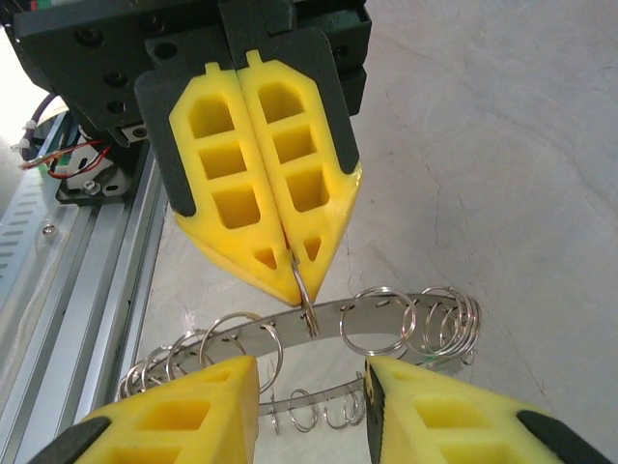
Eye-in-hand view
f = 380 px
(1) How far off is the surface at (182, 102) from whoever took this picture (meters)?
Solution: ~0.096 m
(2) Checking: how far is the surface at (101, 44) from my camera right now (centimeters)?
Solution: ~10.2 cm
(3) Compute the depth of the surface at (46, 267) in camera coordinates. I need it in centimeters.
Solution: ~30.0 cm
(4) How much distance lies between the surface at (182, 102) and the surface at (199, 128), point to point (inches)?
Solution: ~0.3 in
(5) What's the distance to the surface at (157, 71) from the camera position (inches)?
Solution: ~3.9 in
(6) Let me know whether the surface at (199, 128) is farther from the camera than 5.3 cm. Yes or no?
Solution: Yes
